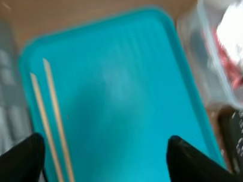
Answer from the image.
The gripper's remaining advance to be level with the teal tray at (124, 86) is 27 centimeters.
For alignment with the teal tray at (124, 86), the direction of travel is right.
